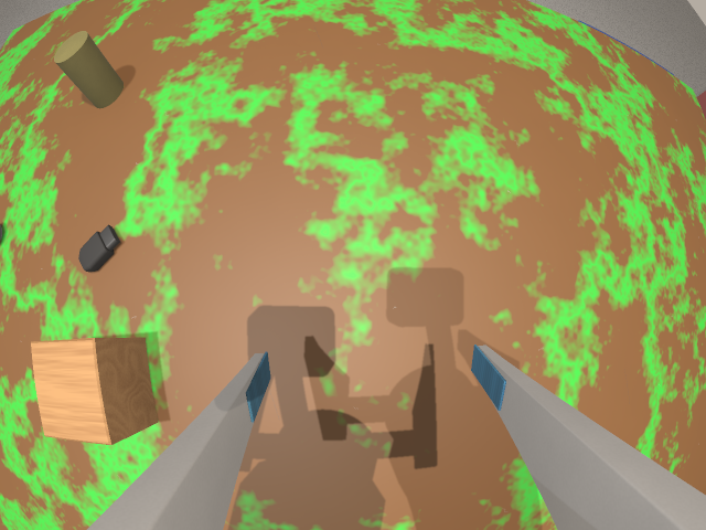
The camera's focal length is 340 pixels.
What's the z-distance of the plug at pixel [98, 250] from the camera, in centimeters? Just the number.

19.7

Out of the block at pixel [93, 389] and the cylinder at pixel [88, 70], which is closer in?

block

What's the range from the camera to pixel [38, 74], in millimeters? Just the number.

241

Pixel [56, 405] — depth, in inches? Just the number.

5.2

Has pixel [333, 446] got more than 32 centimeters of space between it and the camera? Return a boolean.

False

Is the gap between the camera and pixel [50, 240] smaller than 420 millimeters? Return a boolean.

True

